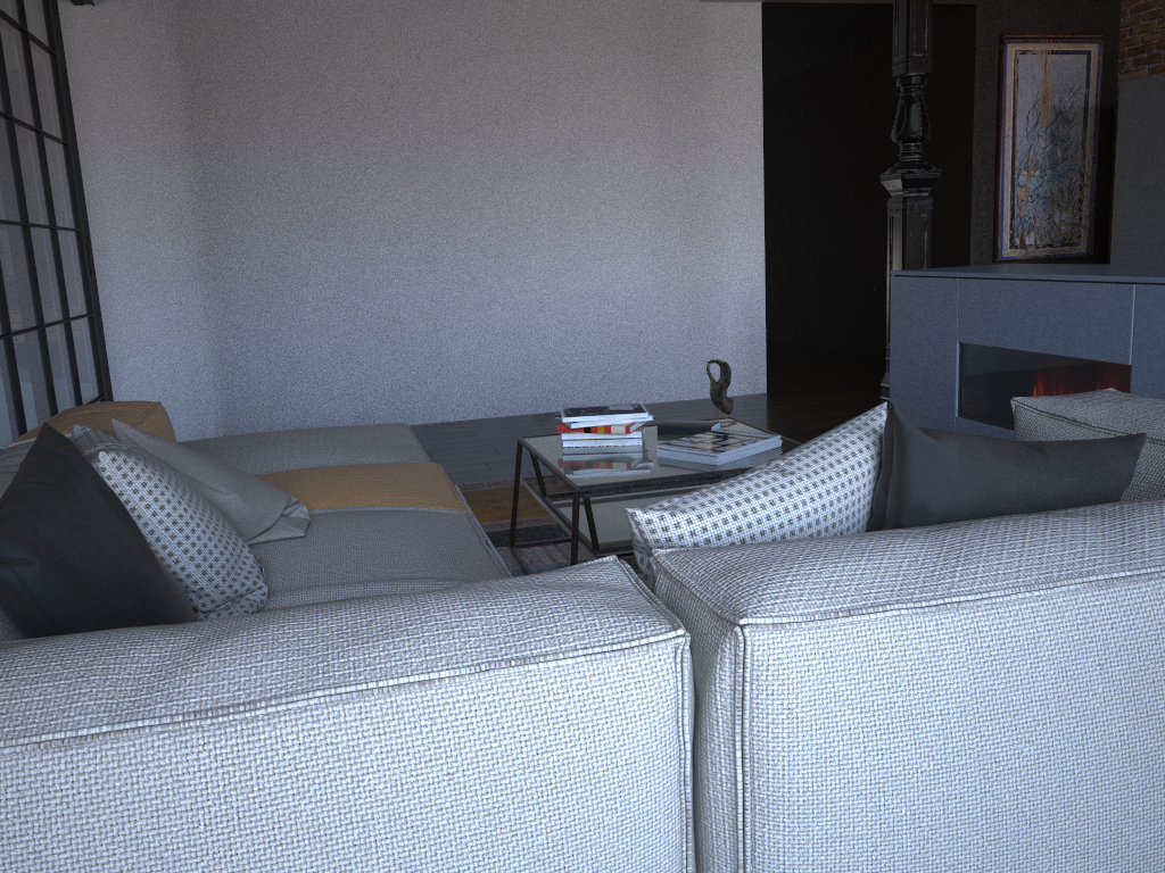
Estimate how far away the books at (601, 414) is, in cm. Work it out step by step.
Edges: (561, 417), (648, 412)
True size ≈ 27.6 cm
Size in the image = sqrt((648 - 561)^2 + (417 - 412)^2) = 87 px
Focal length ≈ 1010 px
Distance from the camera = focal length * true size / size in the image = 1010 * 27.6 / 87 = 320.4 cm
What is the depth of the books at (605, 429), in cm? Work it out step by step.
Edges: (556, 428), (641, 428)
True size ≈ 27.1 cm
Size in the image = 641 - 556 = 85 px
Distance from the camera = focal length * true size / size in the image = 1010 * 27.1 / 85 = 322.0 cm
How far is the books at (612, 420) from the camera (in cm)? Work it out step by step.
Edges: (561, 419), (652, 420)
True size ≈ 28.9 cm
Size in the image = sqrt((652 - 561)^2 + (420 - 419)^2) = 91 px
Distance from the camera = focal length * true size / size in the image = 1010 * 28.9 / 91 = 320.8 cm
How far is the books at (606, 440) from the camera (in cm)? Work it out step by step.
Edges: (562, 441), (643, 438)
True size ≈ 25.6 cm
Size in the image = sqrt((643 - 562)^2 + (441 - 438)^2) = 81 px
Distance from the camera = focal length * true size / size in the image = 1010 * 25.6 / 81 = 319.2 cm
